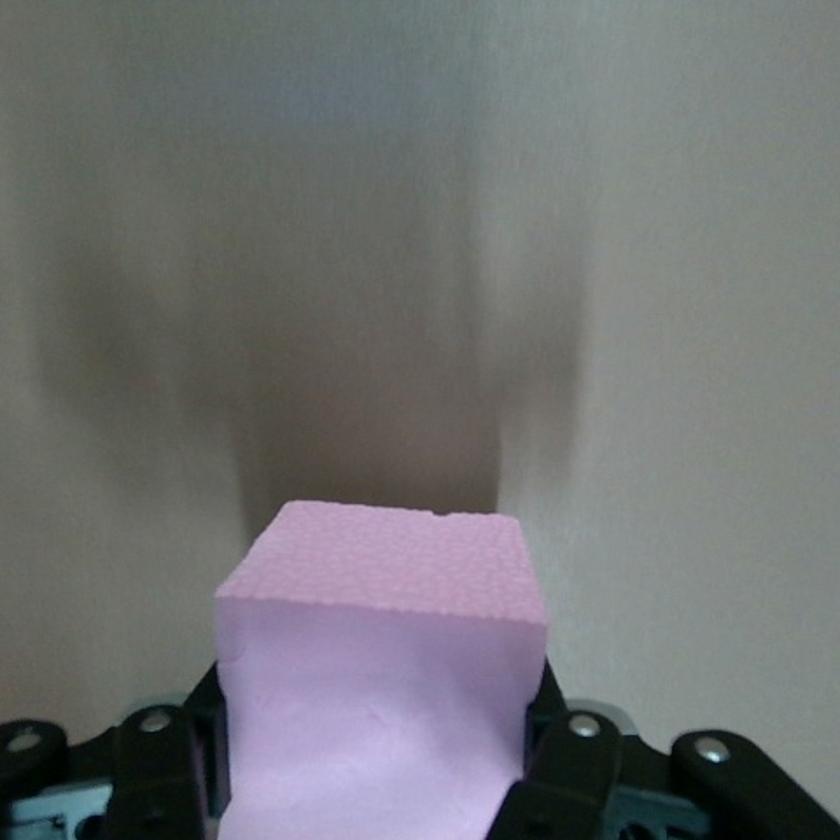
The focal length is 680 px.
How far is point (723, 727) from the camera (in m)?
0.21
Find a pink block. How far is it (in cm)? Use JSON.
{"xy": [380, 630], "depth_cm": 12.2}
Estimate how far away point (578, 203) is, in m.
0.17
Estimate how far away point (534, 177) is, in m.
0.17
